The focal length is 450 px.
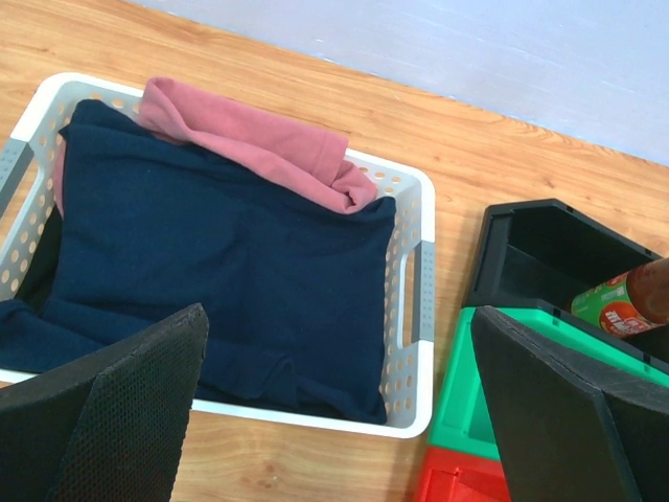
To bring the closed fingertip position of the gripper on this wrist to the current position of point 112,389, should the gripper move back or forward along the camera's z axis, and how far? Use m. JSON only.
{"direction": "back", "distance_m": 0.063}

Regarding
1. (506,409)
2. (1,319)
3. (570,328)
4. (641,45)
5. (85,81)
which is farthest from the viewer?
(641,45)

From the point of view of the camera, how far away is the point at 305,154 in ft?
1.138

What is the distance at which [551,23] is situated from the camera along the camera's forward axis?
454 millimetres

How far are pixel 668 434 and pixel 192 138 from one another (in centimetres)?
30.2

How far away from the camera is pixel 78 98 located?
32.9 centimetres

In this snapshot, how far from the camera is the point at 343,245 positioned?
35.4 centimetres

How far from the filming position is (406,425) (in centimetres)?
28.8

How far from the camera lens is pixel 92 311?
25.8cm

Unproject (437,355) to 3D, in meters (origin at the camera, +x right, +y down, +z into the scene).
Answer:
(0.092, 0.093, 0.400)

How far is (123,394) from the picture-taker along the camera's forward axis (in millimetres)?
91

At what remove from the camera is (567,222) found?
0.422 metres

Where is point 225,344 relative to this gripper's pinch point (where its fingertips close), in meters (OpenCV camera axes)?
(-0.067, 0.036, 0.120)

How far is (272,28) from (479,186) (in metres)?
0.284

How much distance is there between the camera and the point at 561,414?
0.089m

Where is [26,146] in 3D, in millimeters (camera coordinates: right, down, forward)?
(-198, -67, 292)

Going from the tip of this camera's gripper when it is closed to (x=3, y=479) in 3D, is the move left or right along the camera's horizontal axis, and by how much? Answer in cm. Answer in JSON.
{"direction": "left", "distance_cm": 4.6}

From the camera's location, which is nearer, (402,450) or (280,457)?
(280,457)

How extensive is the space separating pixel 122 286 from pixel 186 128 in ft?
0.368

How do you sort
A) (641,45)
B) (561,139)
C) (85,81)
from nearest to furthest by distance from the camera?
(85,81), (641,45), (561,139)

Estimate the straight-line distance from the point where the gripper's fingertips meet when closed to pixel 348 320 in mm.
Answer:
188

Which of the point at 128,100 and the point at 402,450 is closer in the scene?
the point at 128,100

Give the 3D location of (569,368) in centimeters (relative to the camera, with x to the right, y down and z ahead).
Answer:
(4.8, 2.4, 9.1)

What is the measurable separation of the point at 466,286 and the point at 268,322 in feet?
0.636

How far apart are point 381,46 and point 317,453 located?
16.30 inches

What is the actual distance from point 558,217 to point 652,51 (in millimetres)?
226

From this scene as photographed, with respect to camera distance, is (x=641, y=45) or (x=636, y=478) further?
(x=641, y=45)
